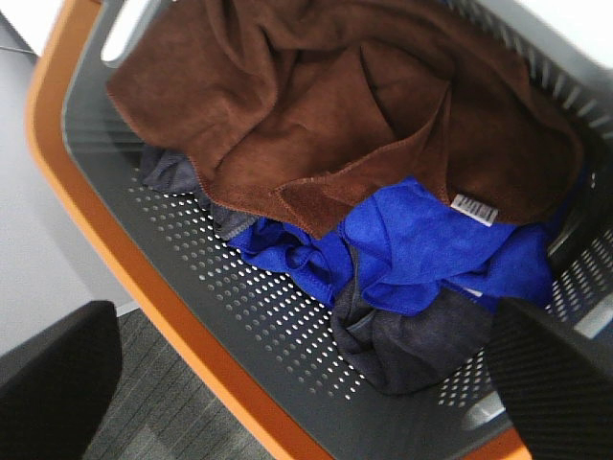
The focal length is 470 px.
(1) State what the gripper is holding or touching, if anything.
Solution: The gripper does not appear to be holding anything.
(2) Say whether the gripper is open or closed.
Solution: Open
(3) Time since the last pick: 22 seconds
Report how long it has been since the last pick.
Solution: It has been 22 seconds since the last pick.
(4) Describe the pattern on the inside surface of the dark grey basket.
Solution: Rows of small light dots
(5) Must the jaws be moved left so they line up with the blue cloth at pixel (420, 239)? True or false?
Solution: False
